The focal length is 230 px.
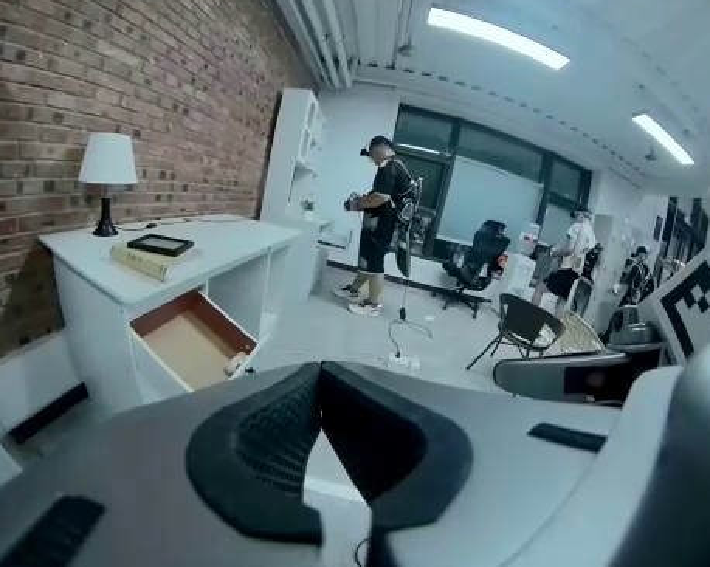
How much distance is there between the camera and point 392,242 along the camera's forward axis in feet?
7.004

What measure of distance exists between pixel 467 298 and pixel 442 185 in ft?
5.483

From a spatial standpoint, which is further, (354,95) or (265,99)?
(354,95)

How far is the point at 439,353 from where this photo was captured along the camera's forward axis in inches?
75.37

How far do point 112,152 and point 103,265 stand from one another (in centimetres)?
38.9

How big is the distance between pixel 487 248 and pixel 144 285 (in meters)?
3.012

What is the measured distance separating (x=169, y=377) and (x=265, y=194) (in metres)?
1.800

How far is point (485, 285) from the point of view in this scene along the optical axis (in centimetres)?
281.2

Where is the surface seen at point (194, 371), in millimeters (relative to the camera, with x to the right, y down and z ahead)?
(-473, 283, 600)

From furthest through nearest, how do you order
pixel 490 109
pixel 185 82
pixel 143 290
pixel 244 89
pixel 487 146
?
pixel 487 146 > pixel 490 109 > pixel 244 89 > pixel 185 82 > pixel 143 290

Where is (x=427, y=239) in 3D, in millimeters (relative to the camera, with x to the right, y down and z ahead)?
(1108, -655, 3533)

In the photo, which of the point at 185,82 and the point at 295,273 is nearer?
the point at 185,82

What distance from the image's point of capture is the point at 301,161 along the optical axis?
193.1 cm

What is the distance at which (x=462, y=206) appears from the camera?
339.3 cm

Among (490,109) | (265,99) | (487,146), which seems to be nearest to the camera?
(265,99)

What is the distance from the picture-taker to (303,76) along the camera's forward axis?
1952mm

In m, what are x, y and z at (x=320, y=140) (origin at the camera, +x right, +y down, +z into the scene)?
(-0.356, -1.622, 2.334)

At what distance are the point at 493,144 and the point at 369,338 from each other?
353.5 cm

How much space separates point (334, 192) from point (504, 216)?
2.725 metres

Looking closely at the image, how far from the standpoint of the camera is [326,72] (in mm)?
2163

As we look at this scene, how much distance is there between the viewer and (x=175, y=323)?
0.636m

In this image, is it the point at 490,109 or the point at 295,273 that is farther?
the point at 490,109

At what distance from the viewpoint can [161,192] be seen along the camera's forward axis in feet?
2.830
